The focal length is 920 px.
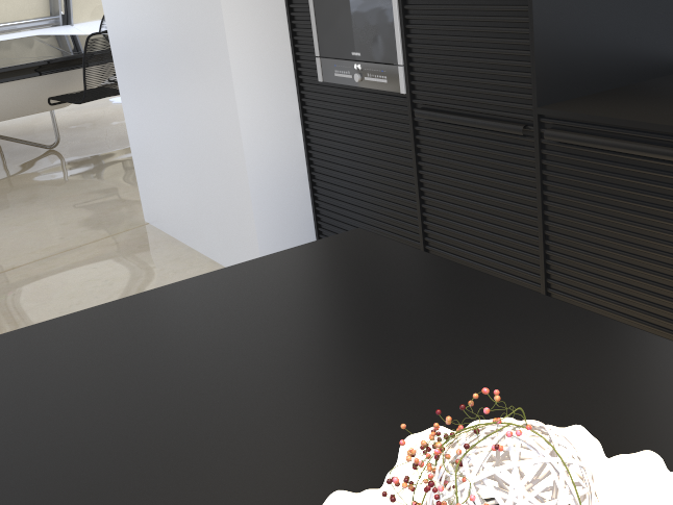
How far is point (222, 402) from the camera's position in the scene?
1.12 meters

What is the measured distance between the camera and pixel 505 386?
106 cm

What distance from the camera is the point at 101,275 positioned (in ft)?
14.3

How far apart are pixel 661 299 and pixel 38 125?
24.3 ft

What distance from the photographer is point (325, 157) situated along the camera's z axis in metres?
3.76

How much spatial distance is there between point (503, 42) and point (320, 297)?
1512 mm

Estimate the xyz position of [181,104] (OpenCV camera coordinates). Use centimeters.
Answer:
(-69, -66, 419)

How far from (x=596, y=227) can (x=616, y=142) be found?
27 cm

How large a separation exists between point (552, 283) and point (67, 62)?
16.3ft

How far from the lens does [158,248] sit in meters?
4.66

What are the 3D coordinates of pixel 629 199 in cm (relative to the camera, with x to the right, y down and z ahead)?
(77, -14, 240)

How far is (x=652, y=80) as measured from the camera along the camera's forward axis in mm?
2803

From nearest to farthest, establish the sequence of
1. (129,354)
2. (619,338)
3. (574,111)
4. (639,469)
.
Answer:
(639,469)
(619,338)
(129,354)
(574,111)

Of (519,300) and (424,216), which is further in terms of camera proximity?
(424,216)

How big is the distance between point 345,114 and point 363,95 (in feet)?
0.53

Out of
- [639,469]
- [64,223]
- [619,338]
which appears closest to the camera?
[639,469]

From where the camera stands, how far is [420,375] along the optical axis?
1.12m

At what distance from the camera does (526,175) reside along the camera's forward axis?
2.74 m

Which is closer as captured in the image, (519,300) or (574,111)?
(519,300)

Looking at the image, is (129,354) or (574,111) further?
(574,111)

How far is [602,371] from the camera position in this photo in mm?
1071

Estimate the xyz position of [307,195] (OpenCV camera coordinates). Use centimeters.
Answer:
(-12, -24, 393)

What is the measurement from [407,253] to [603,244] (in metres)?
1.17
